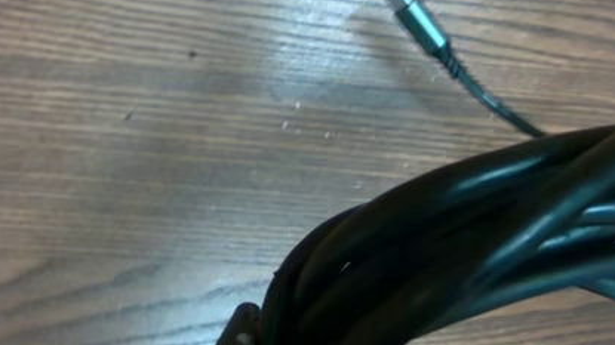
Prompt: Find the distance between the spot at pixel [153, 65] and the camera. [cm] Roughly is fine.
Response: 21 centimeters

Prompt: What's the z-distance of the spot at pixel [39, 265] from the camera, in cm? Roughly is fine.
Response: 22 centimeters

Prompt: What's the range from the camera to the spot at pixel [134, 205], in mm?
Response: 222 millimeters

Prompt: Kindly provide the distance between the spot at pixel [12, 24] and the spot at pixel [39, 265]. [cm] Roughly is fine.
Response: 11 centimeters

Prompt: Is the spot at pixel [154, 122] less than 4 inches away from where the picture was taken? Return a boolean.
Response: false

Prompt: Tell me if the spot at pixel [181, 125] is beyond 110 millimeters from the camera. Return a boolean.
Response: true

